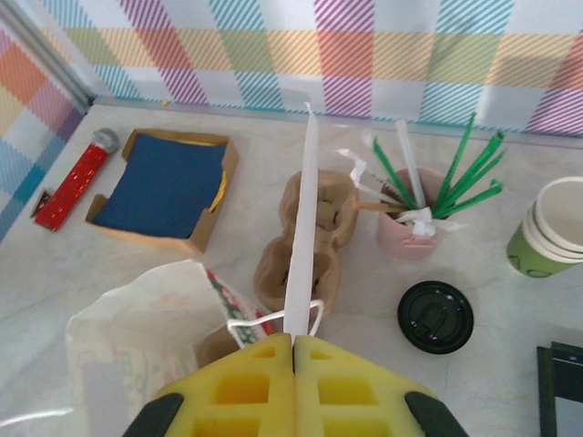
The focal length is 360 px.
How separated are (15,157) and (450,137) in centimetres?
87.6

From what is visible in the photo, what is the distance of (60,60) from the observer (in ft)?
2.585

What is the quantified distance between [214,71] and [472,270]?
57.8 cm

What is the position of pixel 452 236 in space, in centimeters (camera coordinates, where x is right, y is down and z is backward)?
(24.9, 2.5, -53.8)

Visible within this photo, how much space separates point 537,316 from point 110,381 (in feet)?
1.664

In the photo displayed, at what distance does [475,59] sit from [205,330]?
552 millimetres

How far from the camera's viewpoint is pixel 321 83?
0.651m

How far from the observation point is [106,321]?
314 mm

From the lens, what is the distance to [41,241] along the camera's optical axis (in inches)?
26.57

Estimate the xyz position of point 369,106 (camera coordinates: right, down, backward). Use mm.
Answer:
(153, -211, -667)

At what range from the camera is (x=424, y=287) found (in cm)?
46.2

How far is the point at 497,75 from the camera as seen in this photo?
0.541m

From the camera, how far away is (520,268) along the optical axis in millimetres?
473

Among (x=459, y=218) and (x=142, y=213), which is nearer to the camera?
(x=459, y=218)

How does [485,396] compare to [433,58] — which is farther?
[433,58]

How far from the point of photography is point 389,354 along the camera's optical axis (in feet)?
1.567

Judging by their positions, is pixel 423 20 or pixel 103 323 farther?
pixel 423 20

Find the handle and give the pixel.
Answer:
(301, 228)
